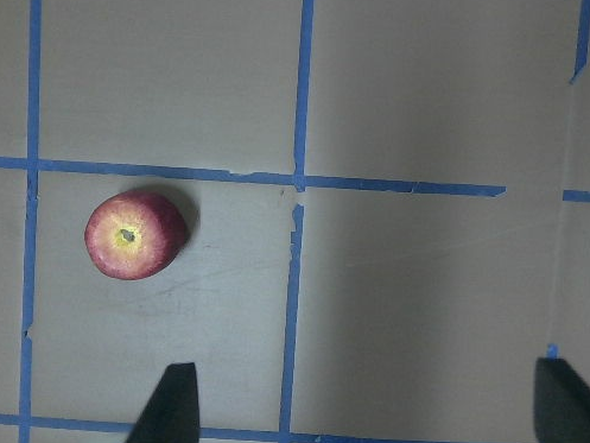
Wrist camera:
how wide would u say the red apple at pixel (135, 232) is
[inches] roughly 3.0 inches
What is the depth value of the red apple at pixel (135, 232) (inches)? roughly 17.3 inches
